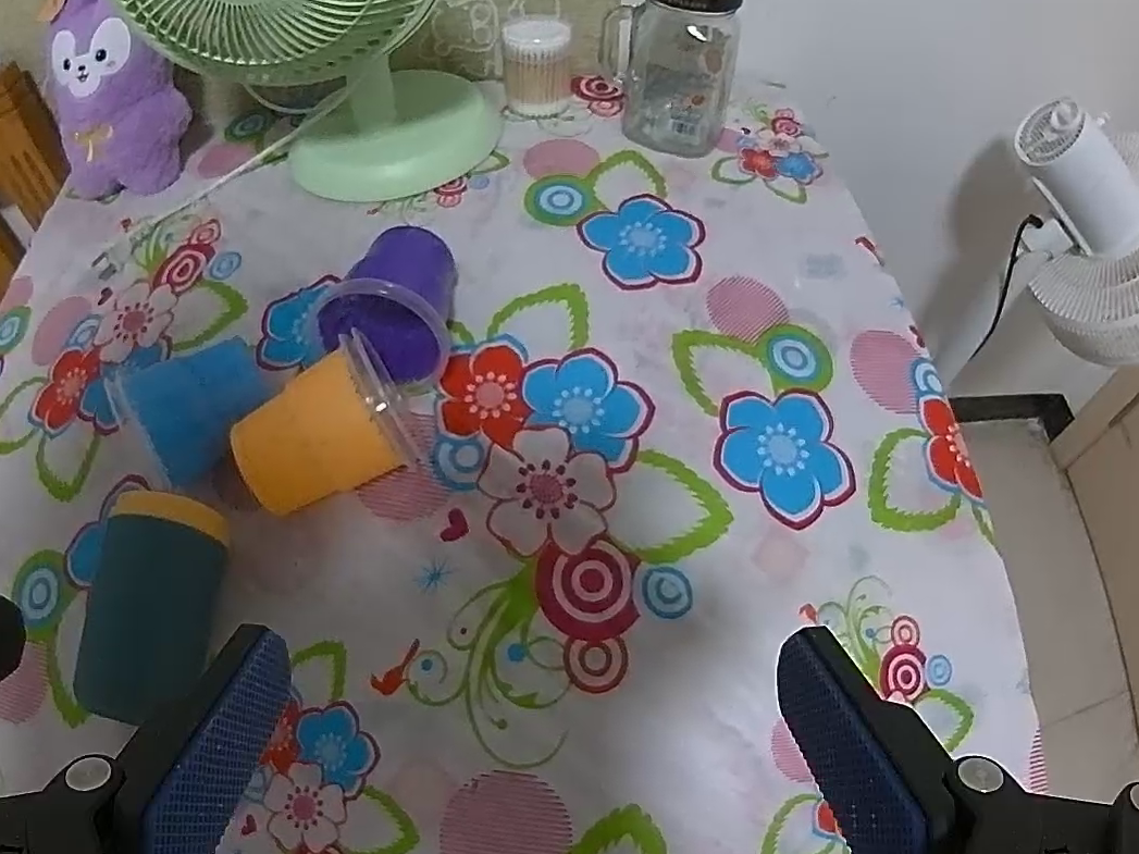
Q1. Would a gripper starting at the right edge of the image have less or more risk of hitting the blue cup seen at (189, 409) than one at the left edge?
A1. less

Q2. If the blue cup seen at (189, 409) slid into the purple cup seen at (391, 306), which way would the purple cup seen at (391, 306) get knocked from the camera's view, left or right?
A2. right

